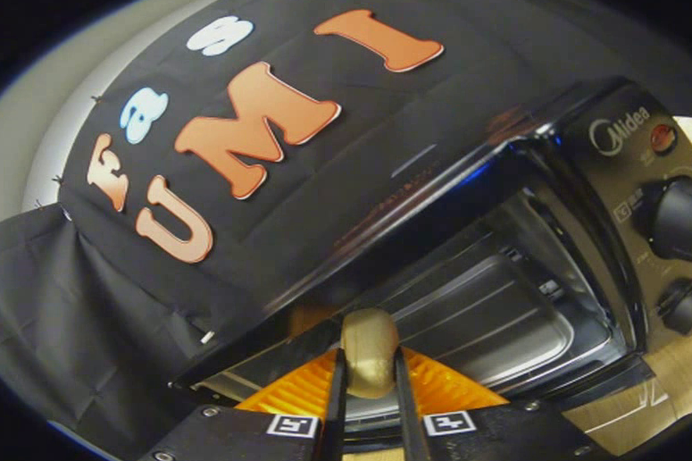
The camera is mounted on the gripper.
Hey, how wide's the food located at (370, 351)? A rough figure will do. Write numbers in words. One inch
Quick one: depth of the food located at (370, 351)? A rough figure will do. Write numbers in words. Five inches
